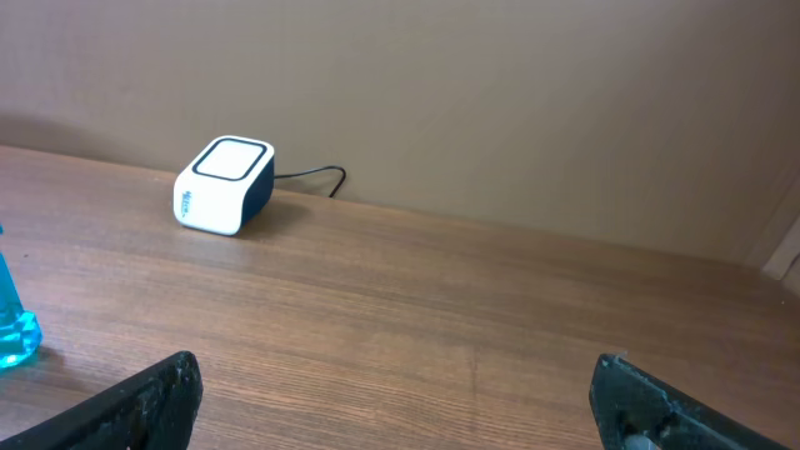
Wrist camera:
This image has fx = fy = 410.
sideways alignment to the blue bottle (inches) = 10.5 left
remaining end effector advance to the blue bottle (inches) = 6.0
